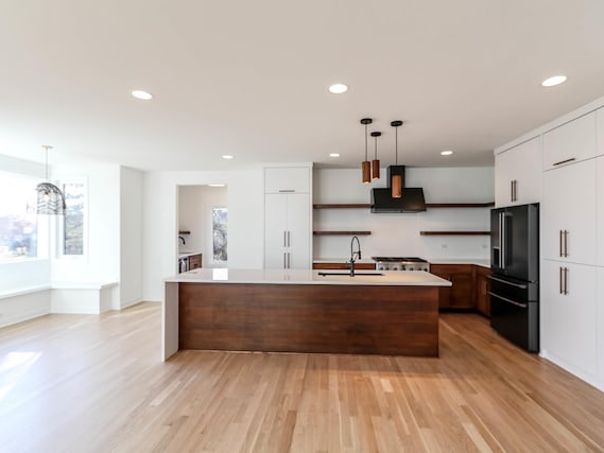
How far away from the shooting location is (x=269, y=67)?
2209 mm

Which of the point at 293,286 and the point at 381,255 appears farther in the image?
the point at 381,255

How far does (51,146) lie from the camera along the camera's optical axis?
4417mm

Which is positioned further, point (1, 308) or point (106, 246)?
point (106, 246)

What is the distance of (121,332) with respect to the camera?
438cm

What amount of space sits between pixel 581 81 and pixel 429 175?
11.4 ft

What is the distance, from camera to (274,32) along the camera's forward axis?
1.81m

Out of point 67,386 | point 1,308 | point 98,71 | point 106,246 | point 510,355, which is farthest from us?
point 106,246

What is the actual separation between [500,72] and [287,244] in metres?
3.86

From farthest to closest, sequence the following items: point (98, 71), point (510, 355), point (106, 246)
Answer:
point (106, 246) > point (510, 355) > point (98, 71)

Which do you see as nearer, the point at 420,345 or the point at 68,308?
the point at 420,345

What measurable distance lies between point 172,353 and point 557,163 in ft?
14.9

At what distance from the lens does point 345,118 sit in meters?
3.20

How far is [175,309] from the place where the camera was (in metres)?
3.71

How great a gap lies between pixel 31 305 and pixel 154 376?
351 centimetres

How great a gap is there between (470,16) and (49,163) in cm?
660

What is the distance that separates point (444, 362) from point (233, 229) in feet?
13.9

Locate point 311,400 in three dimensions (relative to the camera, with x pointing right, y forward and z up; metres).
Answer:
(0.08, 2.56, -1.39)

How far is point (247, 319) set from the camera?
3.65 meters

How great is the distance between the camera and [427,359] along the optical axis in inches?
133

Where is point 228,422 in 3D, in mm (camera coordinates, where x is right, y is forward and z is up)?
(-514, 2285, -1388)

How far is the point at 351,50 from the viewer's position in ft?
6.49

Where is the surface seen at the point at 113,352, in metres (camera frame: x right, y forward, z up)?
(-2.10, 3.65, -1.41)
